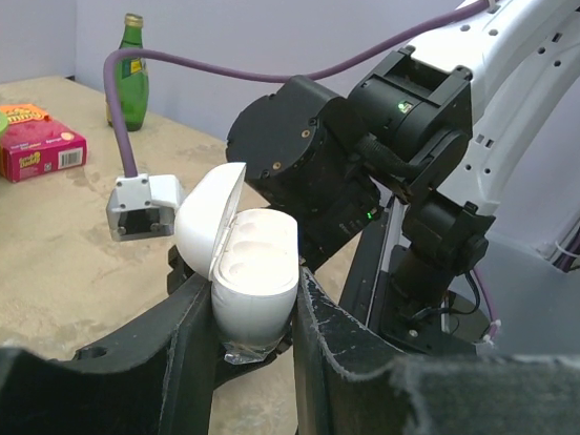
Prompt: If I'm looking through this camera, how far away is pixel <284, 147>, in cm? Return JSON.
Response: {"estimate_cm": 21.0}

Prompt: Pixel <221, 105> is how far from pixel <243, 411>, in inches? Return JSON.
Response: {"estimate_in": 23.9}

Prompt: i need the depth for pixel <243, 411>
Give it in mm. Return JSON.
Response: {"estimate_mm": 337}

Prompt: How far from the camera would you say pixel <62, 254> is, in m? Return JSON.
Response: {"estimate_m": 0.421}

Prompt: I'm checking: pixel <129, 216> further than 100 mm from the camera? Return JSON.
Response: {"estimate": true}

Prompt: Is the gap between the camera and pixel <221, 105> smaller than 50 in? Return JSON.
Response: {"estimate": true}

